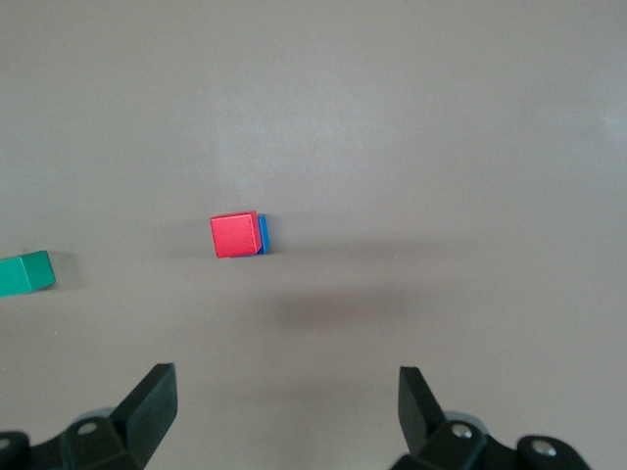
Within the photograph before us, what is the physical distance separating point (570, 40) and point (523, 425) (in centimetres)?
57.0

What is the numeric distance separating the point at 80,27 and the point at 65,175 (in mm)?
200

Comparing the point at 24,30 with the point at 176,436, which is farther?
the point at 176,436

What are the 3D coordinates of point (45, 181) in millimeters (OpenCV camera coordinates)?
(-383, -78, 531)

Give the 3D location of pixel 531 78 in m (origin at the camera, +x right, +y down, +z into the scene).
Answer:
(0.297, -0.217, 0.517)

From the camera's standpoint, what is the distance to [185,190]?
53.5cm

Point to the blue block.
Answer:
[264,233]

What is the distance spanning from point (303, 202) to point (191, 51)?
0.253 m

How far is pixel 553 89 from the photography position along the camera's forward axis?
1.705 ft

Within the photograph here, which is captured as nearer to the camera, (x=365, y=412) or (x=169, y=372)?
(x=169, y=372)

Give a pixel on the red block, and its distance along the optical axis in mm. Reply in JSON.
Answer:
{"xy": [235, 236], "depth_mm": 448}

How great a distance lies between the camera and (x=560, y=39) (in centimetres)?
51.1

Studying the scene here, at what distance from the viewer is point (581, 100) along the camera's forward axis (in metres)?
0.522

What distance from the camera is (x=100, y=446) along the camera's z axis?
0.338 feet

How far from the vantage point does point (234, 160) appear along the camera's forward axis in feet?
1.737

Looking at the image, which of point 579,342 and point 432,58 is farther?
point 579,342

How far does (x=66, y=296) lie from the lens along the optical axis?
55.5 centimetres

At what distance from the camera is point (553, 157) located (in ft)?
1.747

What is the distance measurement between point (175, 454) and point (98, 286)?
0.291 meters
